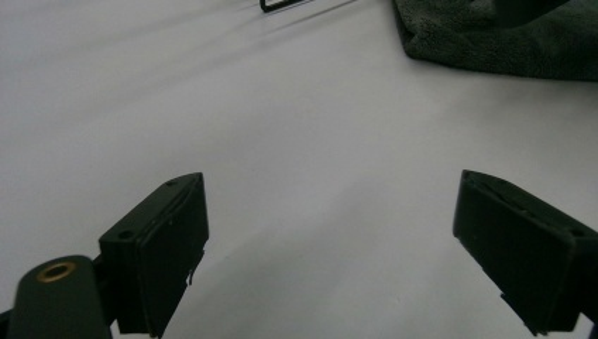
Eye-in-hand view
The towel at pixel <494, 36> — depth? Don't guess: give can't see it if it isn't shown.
Looks like 21.7 centimetres.
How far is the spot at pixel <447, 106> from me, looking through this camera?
That's 19.9 centimetres.
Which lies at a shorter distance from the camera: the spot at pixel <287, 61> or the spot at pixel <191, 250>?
Closer: the spot at pixel <191, 250>
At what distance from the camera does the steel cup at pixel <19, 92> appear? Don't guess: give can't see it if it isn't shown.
can't see it
